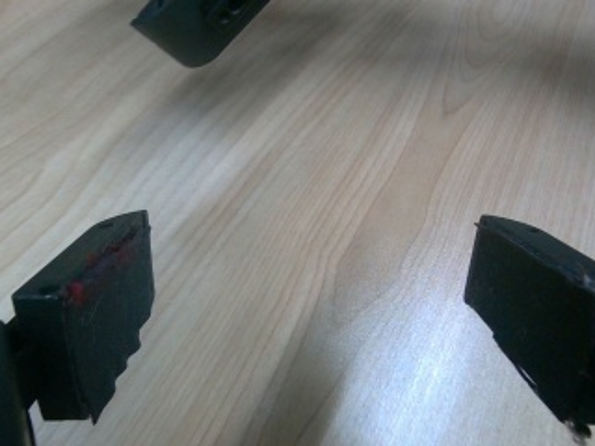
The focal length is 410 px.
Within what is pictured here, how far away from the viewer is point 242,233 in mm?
158

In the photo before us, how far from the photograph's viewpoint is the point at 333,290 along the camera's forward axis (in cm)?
15.3

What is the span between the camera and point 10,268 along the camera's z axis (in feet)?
0.442

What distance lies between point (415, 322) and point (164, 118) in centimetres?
13.6

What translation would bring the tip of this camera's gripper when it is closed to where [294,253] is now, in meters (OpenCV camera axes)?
(-0.004, 0.004, 0.044)

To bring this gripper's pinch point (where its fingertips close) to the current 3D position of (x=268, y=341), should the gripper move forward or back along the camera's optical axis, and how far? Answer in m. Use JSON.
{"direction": "forward", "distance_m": 0.025}

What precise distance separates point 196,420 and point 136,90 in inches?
5.71

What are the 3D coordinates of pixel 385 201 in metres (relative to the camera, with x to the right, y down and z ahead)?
(0.038, -0.009, 0.178)

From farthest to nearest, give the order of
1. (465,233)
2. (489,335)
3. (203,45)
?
1. (465,233)
2. (489,335)
3. (203,45)

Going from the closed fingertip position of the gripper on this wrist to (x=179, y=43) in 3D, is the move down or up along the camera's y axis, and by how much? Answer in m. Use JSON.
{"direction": "up", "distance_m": 0.064}

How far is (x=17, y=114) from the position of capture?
0.547 ft

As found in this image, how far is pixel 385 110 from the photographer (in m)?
0.206

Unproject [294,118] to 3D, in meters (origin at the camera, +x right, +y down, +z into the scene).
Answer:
(-0.002, -0.050, 0.193)

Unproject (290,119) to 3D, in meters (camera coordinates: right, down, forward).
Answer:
(-0.003, -0.049, 0.192)

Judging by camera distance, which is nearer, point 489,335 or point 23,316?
point 23,316

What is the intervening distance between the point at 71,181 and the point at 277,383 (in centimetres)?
11.2

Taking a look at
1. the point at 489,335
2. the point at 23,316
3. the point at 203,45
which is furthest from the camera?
the point at 489,335

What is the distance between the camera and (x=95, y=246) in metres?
0.076

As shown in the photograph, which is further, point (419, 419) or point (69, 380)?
point (419, 419)

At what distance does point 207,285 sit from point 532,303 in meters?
0.102

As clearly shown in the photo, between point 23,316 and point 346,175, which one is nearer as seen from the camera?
point 23,316

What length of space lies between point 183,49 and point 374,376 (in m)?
0.126

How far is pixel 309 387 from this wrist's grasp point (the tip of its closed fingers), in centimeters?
5.1

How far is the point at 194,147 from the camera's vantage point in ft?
0.571

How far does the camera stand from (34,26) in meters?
0.193

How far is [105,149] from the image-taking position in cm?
16.6
